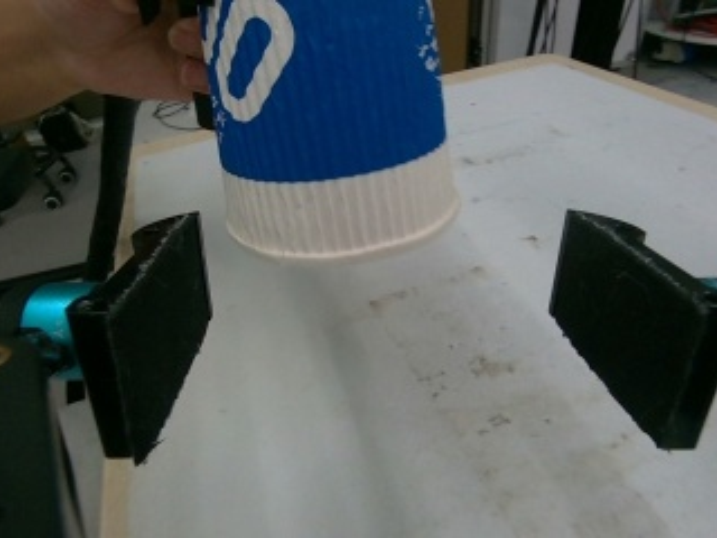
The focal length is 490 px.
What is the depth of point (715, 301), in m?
0.069
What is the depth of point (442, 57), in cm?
188.7
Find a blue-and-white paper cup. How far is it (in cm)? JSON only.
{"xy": [323, 66], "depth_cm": 11.6}
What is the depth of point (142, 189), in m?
0.441
